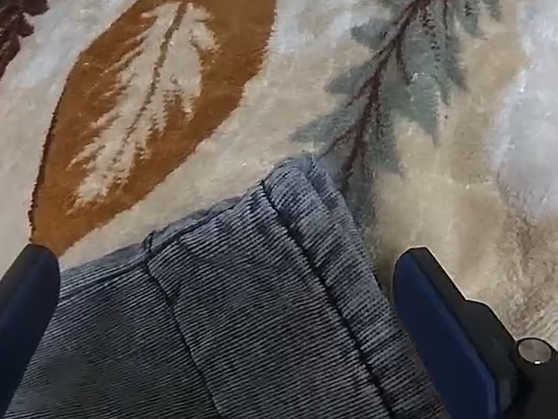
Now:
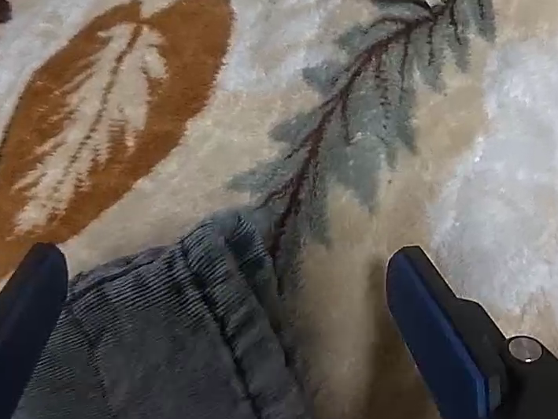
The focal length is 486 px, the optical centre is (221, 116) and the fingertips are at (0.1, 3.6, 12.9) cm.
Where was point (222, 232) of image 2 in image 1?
[301, 169]
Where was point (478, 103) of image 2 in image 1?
[516, 44]
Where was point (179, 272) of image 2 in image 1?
[262, 212]
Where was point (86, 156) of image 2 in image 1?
[144, 126]
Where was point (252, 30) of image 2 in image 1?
out of view
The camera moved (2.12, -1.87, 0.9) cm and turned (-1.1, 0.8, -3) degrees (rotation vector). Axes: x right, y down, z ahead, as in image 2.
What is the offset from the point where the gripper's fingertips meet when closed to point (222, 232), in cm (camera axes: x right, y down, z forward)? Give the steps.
Match in image 1: (301, 169)
Lens distortion: small
Without the rotation = (301, 169) rotated by (1.1, -0.8, 3) degrees = (291, 163)
Parallax in x = 291 - 222 = 69 px
Pixels from centre = 291 - 221 = 70 px
Depth = (focal length * move right - pixels from centre * move ahead) / parallax = (486 * 2.12 - 70 * 0.9) / 69 = (1030.32 - 63) / 69 = 967.32 / 69 = 14.0 cm
Right of the camera = (x - centre x) * depth / focal length = (222 - 221) * 14.0 / 486 = 0.0 cm
Down from the camera = (y - centre y) * depth / focal length = (232 - 116) * 14.0 / 486 = 3.3 cm
From the fingertips = (right, down, depth) - fingertips = (0.0, 3.3, 14.0) - (0.1, 3.6, 12.9) = (-0.1, -0.3, 1.1) cm
Would the fingertips close on that exact spot? maybe
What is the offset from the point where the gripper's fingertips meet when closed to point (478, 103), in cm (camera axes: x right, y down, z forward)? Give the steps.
Match in image 1: (516, 44)
Lens distortion: too large to triangulate
Depth by eye ~ 14.1 cm
Right of the camera ~ 8.3 cm
Down from the camera ~ -0.4 cm
From the fingertips = (right, down, depth) - fingertips = (8.3, -0.4, 14.1) - (0.1, 3.6, 12.9) = (8.2, -4.0, 1.2) cm
Would the fingertips close on that exact spot? no
